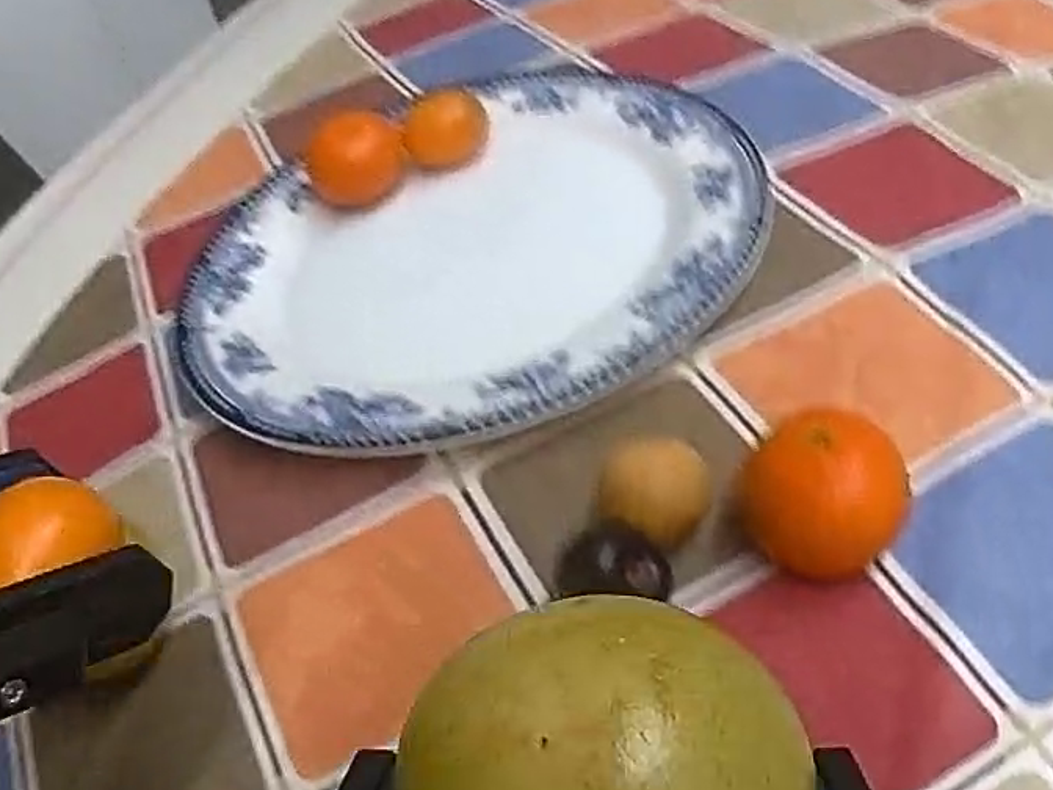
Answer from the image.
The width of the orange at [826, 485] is 3.7cm.
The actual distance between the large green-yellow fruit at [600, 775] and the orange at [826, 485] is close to 13.6cm.
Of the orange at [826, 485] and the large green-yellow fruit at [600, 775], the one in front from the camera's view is the large green-yellow fruit.
